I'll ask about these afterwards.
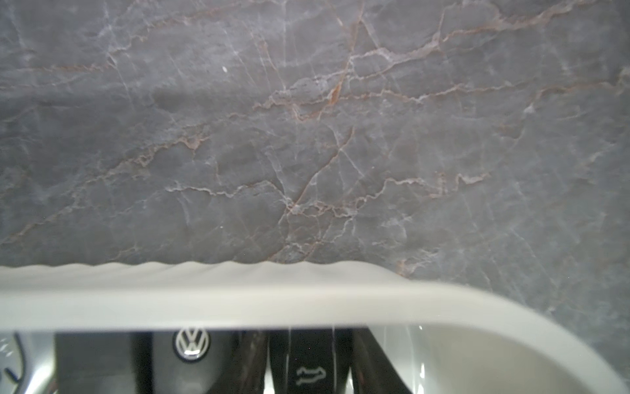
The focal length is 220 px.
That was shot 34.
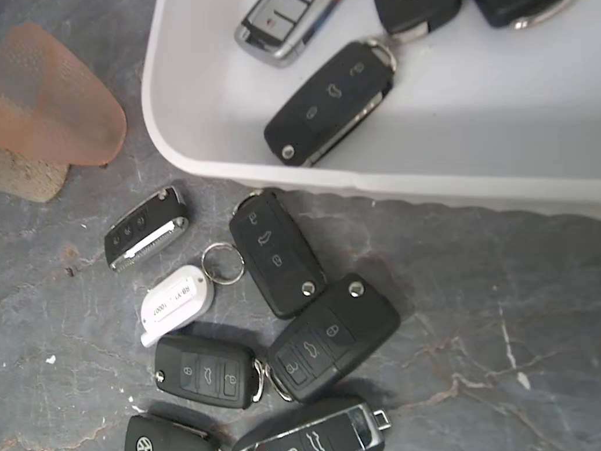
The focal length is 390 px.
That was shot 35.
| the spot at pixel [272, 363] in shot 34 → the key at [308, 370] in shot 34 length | 13 millimetres. |
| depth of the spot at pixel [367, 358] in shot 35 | 201 millimetres. |
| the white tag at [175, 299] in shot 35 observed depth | 226 millimetres. |
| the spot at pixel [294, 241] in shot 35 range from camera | 207 millimetres. |
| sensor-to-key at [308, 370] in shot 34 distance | 77 millimetres. |
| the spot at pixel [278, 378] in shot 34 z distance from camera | 78 millimetres. |
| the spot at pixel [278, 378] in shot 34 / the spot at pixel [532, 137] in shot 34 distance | 151 millimetres. |
